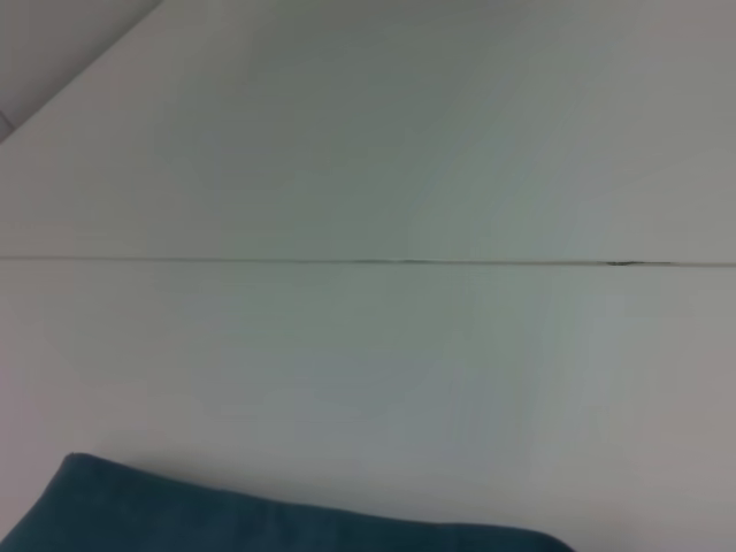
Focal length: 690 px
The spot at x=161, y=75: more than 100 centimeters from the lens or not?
no
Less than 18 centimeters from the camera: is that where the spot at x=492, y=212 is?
no
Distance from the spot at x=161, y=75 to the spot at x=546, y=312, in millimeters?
roughly 590 millimeters
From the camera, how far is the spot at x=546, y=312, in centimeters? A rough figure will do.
roughly 32 centimeters
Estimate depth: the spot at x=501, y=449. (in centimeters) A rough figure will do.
roughly 28 centimeters
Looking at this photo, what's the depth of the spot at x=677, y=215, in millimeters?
roughly 340 millimeters
